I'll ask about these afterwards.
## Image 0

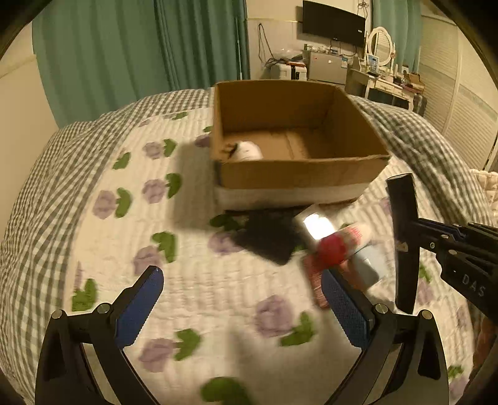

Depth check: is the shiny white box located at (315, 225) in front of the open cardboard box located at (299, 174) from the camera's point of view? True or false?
False.

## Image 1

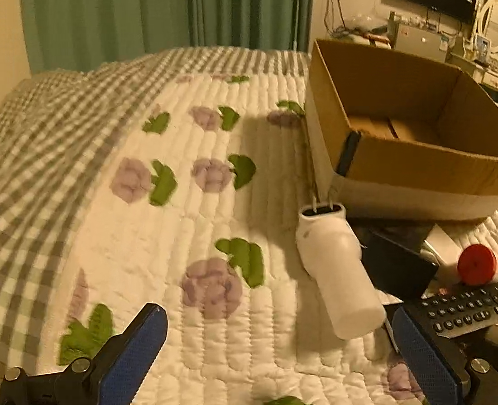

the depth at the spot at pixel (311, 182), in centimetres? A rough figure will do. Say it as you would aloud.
Twenty-seven centimetres.

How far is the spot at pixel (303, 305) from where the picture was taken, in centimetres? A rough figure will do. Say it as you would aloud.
Seventeen centimetres.

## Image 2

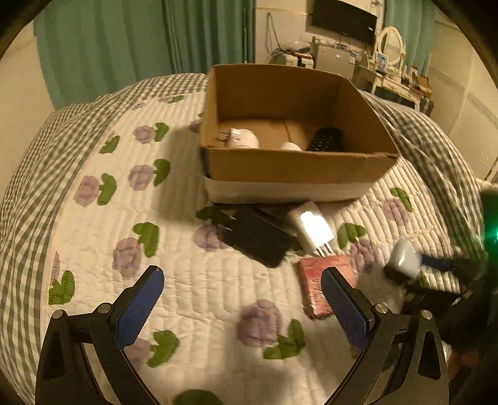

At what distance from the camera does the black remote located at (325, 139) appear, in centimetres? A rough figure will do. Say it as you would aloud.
Twenty-seven centimetres.

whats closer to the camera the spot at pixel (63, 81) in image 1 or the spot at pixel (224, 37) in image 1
The spot at pixel (63, 81) in image 1.

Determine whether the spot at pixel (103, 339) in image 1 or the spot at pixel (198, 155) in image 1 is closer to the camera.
The spot at pixel (103, 339) in image 1.

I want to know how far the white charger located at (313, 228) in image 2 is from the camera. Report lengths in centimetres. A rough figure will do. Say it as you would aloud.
Twenty-one centimetres.

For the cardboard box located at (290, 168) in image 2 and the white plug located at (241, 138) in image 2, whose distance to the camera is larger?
The white plug.

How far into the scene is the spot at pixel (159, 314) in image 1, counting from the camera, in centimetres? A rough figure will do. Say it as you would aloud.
Ten centimetres.

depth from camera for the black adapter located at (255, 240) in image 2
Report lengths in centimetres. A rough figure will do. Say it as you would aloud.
Nineteen centimetres.

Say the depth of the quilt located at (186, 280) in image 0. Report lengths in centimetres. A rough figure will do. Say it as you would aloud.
Nineteen centimetres.

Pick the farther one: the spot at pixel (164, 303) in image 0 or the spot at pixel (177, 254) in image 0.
The spot at pixel (177, 254) in image 0.

